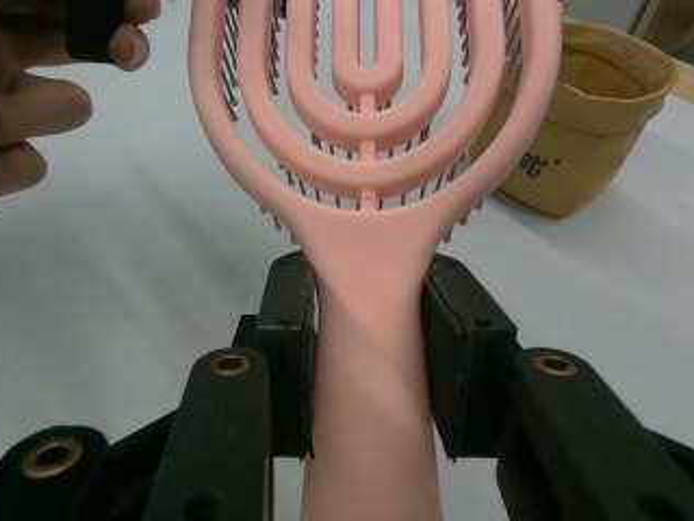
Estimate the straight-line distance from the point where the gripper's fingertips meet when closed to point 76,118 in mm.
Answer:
151

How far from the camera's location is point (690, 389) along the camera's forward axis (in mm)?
211

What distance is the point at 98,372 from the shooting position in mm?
213

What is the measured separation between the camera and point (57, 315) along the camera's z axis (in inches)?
9.10

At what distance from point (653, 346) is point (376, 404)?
0.195 meters

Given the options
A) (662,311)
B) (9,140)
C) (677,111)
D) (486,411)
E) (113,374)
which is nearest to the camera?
(486,411)

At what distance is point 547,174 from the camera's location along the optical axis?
25.3 centimetres

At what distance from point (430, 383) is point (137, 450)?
0.053 meters

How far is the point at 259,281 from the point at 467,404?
0.182 m

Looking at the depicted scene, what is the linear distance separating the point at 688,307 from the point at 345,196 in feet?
0.722

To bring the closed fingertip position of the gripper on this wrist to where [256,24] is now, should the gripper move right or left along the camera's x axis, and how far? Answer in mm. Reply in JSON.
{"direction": "left", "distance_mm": 23}

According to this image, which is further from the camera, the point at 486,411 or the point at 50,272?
the point at 50,272

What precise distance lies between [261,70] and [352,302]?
0.055 meters

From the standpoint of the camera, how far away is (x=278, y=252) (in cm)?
25.9

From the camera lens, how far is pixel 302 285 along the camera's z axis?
8.9 centimetres

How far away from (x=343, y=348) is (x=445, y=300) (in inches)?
0.83

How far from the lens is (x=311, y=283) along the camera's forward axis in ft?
0.305

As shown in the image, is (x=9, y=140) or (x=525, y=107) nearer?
(x=525, y=107)

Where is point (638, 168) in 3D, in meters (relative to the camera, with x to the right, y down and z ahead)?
(0.182, -0.058, 0.304)

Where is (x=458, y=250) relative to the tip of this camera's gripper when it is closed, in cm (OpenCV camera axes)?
(5.8, -1.2, 14.8)

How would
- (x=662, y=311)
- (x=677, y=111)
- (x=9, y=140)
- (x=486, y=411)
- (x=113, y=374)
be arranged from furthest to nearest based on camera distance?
1. (x=677, y=111)
2. (x=662, y=311)
3. (x=113, y=374)
4. (x=9, y=140)
5. (x=486, y=411)

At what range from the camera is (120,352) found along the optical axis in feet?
0.719

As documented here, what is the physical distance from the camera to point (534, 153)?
249mm

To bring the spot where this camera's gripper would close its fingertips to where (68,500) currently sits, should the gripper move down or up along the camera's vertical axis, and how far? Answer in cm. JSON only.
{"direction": "down", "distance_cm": 2.0}

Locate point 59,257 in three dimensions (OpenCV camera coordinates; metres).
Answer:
(-0.161, -0.002, 0.255)

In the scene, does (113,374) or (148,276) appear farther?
(148,276)

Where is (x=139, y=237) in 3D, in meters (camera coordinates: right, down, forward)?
(-0.119, -0.013, 0.265)
